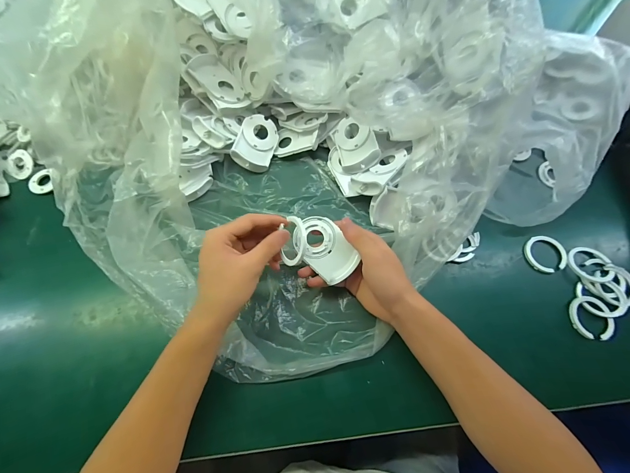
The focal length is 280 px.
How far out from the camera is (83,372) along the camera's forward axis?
12.96 inches

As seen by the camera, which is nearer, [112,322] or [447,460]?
[112,322]

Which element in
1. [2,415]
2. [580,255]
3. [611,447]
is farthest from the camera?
[611,447]

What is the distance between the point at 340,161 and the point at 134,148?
0.920 feet

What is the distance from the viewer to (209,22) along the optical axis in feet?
1.307

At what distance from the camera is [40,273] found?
384 millimetres

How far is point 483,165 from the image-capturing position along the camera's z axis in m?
0.360

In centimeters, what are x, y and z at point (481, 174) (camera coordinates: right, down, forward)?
(21.2, -7.8, 36.3)

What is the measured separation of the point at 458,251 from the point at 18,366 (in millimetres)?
553

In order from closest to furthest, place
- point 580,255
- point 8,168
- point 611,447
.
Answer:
1. point 580,255
2. point 8,168
3. point 611,447

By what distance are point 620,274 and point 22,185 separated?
85.8 cm

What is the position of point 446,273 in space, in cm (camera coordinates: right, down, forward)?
(17.3, 4.9, 37.5)

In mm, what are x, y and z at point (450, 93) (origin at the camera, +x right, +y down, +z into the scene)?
(186, -196, 392)

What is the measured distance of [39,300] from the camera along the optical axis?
1.208ft

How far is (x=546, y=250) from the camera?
387 millimetres

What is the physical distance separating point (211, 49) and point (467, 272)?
1.635 feet

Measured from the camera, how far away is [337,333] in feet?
1.130

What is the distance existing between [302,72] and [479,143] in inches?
10.18

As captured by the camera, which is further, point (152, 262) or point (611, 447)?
point (611, 447)

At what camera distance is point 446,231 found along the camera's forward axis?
0.387 meters

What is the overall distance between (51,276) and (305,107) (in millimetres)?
419

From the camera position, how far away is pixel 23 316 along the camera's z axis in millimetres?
361

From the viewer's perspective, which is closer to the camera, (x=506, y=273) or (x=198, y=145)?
(x=506, y=273)
